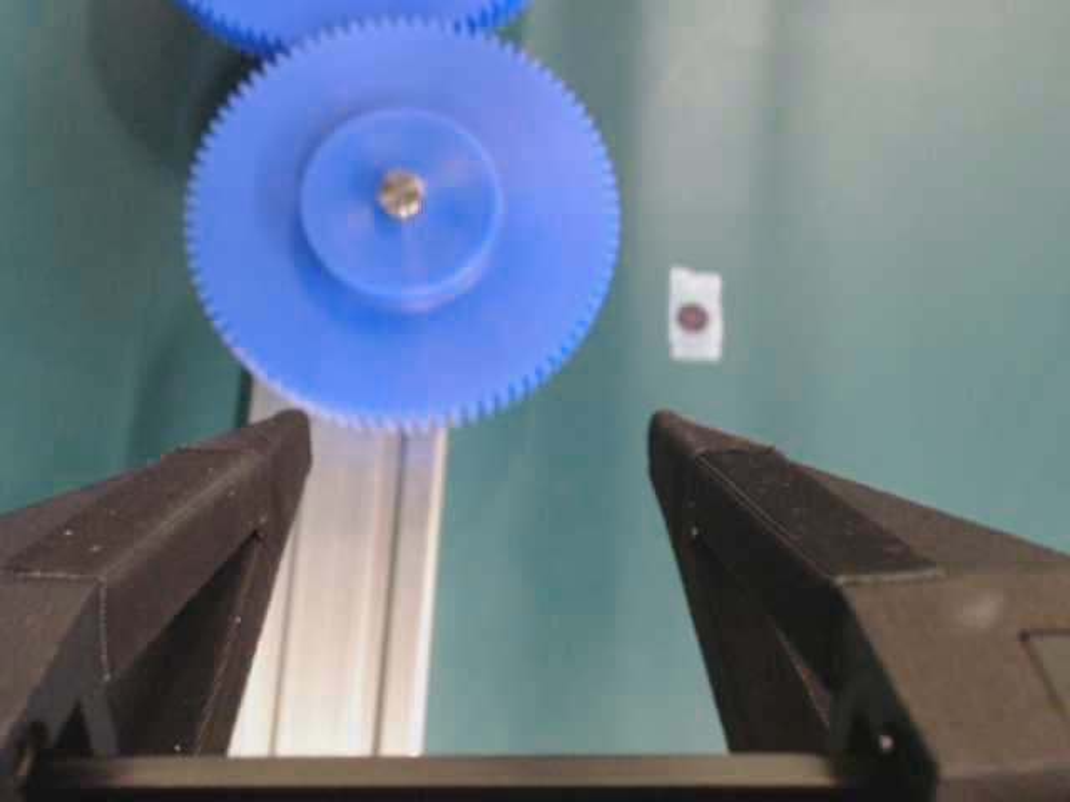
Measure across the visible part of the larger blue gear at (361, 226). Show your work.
Real size ≈ 12.2 cm
Edge pixels: (188, 226), (617, 226)
Apparent size = 617 − 188 = 429 px
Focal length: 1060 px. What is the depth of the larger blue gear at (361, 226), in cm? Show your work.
Distance = focal length × real size ÷ apparent size = 1060 × 12.2 ÷ 429 = 30.1 cm
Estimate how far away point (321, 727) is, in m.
0.325
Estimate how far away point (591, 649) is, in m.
0.340
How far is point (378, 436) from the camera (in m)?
0.344
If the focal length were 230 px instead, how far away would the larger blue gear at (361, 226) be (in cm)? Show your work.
Distance = focal length × real size ÷ apparent size = 230 × 12.2 ÷ 429 = 6.5 cm
